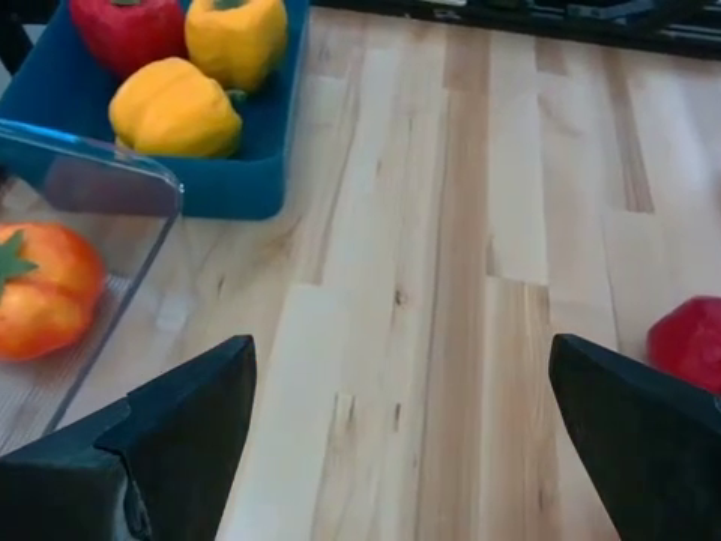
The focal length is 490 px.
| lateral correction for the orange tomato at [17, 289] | left |
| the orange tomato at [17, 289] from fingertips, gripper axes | left by 18.4 cm, then down by 3.5 cm, then forward by 13.1 cm |
